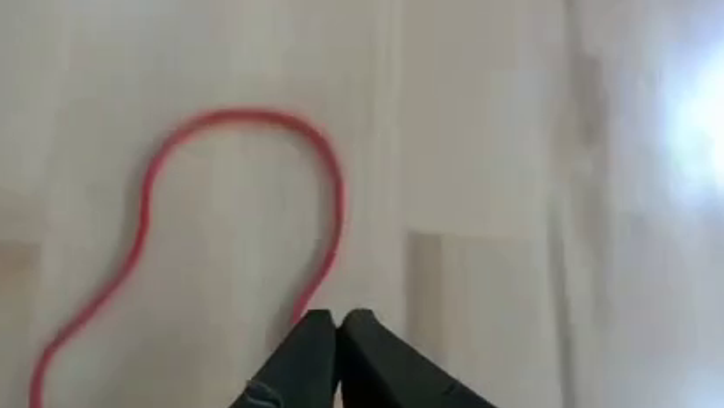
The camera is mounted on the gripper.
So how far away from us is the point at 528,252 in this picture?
0.162 meters

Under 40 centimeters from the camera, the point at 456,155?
yes

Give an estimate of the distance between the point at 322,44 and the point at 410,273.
0.067 meters

